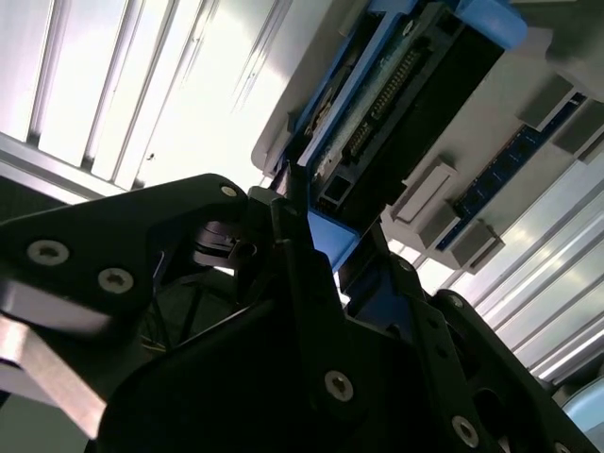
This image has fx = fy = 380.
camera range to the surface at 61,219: 72 mm
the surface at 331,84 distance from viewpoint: 191 mm
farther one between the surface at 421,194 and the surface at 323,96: The surface at 421,194
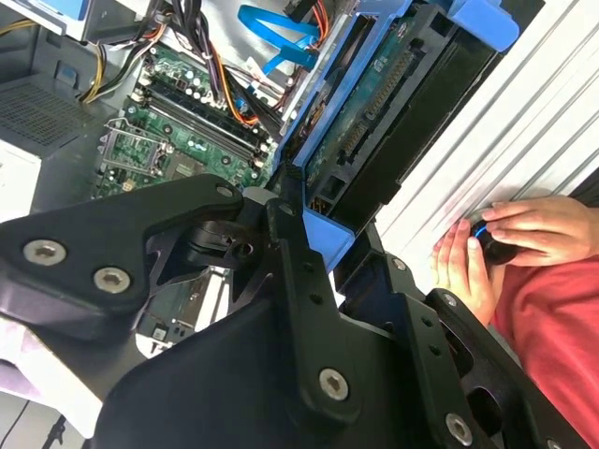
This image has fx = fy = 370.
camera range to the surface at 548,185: 482 mm
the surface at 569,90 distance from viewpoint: 420 mm
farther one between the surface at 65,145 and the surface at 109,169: The surface at 109,169
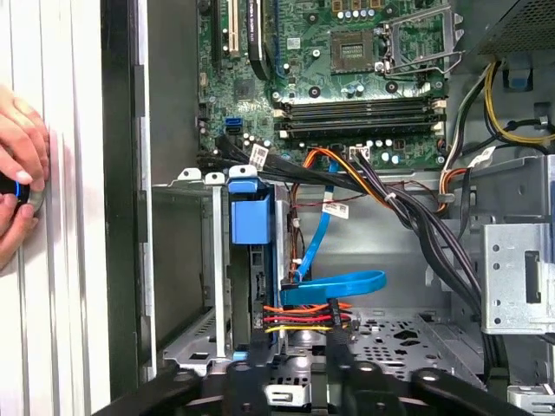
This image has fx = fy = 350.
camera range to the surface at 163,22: 259 mm
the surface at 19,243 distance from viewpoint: 391 mm
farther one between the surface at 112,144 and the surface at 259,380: The surface at 112,144
